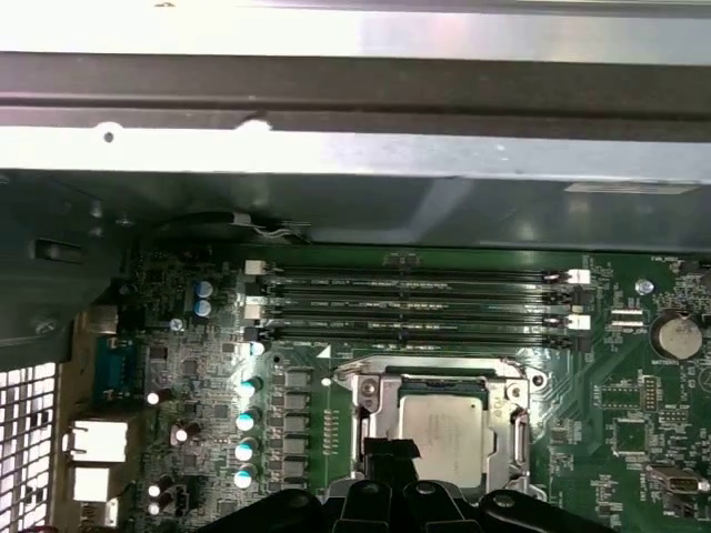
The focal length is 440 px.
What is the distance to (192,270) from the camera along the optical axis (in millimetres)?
217

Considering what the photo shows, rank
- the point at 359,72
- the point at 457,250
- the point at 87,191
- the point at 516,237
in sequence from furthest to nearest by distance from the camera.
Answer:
the point at 457,250
the point at 516,237
the point at 87,191
the point at 359,72

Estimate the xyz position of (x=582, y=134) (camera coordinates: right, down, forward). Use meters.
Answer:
(0.036, -0.022, 0.068)

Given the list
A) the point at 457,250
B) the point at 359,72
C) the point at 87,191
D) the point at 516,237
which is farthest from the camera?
the point at 457,250

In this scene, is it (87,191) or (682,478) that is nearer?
(87,191)

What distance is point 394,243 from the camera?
207mm

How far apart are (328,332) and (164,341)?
3.17 inches

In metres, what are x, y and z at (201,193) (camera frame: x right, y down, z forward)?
(-0.050, -0.026, 0.144)

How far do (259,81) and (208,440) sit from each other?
0.190 meters

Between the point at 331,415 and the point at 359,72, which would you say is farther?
the point at 331,415

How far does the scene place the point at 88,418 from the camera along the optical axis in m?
0.187

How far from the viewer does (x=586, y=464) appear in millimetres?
208

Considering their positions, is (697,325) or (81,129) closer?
(81,129)

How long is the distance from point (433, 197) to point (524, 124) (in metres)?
0.067

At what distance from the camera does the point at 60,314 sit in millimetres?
154

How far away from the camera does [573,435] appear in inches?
8.24

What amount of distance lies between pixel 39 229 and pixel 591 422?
0.780 ft

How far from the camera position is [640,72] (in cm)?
6.7

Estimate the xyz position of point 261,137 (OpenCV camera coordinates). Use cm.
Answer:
(-1.4, -2.1, 6.9)

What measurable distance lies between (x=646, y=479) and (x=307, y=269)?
0.625ft

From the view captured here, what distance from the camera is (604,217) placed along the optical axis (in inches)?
5.89

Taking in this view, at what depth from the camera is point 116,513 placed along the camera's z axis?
195 mm

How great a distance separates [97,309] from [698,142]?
0.210m
